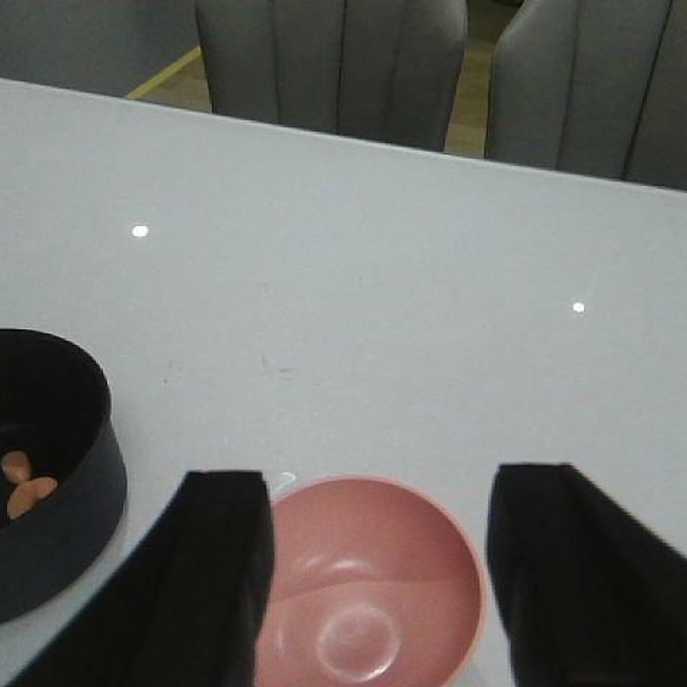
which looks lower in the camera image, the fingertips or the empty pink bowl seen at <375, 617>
The empty pink bowl seen at <375, 617>
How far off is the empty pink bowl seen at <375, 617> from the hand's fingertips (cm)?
About 31 cm
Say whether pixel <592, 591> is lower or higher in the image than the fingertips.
Lower
